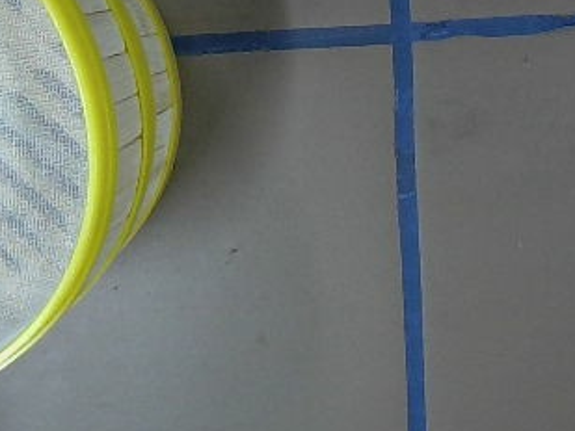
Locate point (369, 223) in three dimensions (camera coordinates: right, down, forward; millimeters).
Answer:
(43, 4, 454)

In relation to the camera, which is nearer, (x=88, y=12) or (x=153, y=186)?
(x=88, y=12)

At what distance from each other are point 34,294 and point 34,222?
30 millimetres

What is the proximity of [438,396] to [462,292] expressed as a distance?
0.062m

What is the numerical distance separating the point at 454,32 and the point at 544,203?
10.1 centimetres

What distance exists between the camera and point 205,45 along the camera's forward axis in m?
0.437

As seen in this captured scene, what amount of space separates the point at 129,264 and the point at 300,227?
0.306ft

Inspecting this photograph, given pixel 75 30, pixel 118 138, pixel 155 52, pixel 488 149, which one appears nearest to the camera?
pixel 75 30

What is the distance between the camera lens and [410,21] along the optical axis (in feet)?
1.393

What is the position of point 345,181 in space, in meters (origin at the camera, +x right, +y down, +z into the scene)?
(0.030, -0.018, 0.449)

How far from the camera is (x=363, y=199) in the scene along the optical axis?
451 millimetres

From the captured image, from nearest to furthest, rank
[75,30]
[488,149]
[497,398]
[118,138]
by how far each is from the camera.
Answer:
[75,30] < [118,138] < [488,149] < [497,398]

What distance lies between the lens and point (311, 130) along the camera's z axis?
0.444m

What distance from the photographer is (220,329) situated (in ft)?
1.566

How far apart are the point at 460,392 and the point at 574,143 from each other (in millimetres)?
150

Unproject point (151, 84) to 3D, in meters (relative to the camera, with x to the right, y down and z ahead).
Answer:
(-0.059, -0.058, 0.386)

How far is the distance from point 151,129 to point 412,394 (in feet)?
0.686

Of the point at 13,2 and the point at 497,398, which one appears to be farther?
the point at 497,398

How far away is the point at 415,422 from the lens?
481mm

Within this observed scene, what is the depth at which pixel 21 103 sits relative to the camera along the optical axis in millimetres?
358

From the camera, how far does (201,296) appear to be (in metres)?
0.473

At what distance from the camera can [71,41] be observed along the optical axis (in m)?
0.316

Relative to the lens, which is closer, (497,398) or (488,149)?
(488,149)
